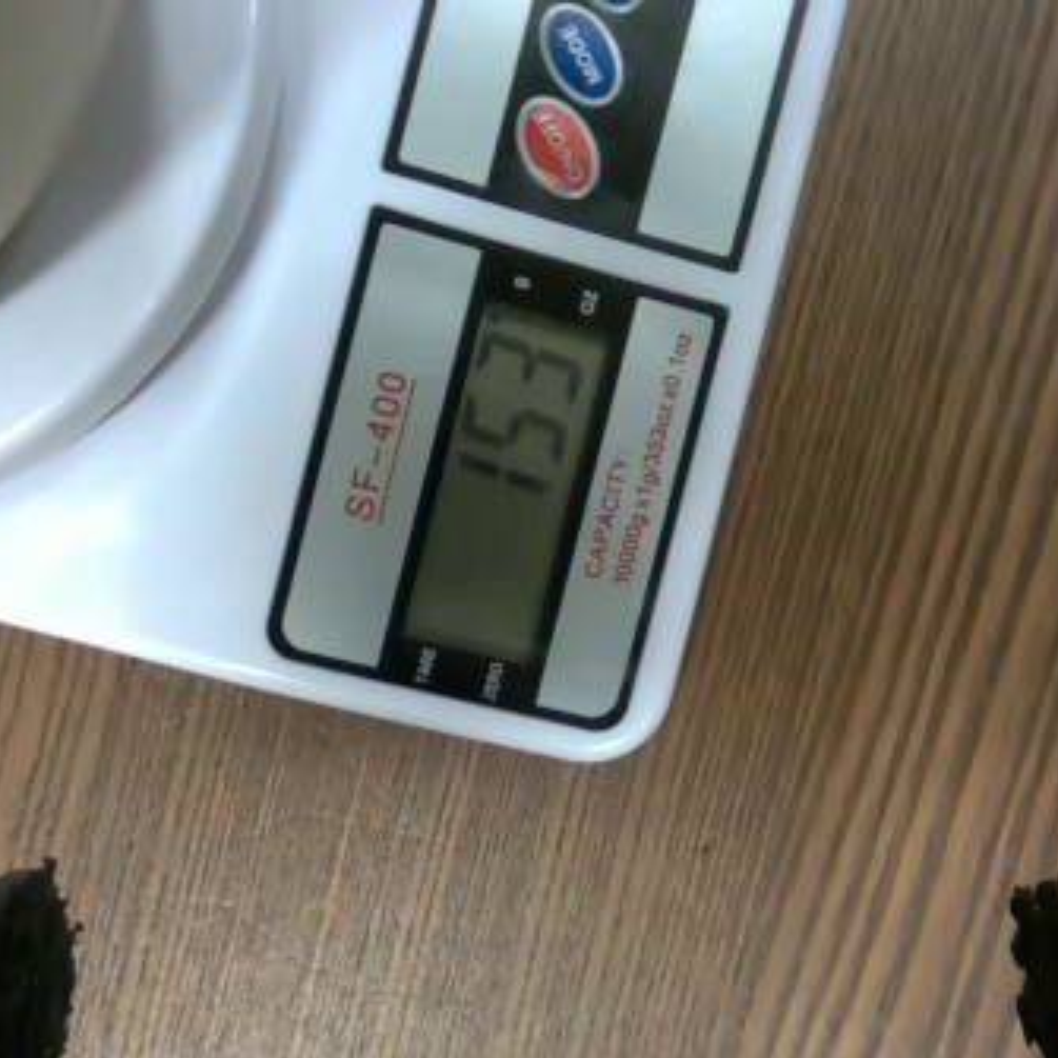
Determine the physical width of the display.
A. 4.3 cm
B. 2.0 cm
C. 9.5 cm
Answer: B. 2.0 cm
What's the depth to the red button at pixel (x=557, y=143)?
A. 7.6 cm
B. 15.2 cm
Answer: B. 15.2 cm
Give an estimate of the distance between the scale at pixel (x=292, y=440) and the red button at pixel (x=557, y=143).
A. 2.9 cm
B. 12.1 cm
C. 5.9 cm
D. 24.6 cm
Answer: C. 5.9 cm
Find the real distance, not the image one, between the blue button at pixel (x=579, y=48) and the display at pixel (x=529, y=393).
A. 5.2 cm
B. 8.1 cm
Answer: A. 5.2 cm
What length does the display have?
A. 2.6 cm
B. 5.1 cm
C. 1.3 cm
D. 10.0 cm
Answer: B. 5.1 cm
